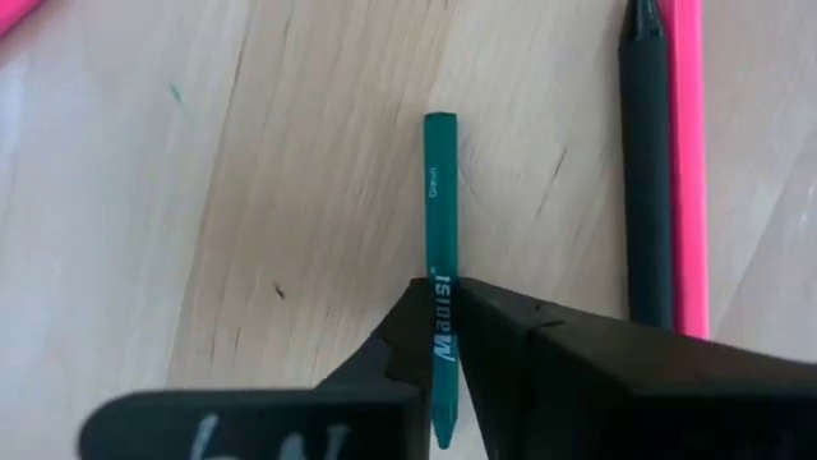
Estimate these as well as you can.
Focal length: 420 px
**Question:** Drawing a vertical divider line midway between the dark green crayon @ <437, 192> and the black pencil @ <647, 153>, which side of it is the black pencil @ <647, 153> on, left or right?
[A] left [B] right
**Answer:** B

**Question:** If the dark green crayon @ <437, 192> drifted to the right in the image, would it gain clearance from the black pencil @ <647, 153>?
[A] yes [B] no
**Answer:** B

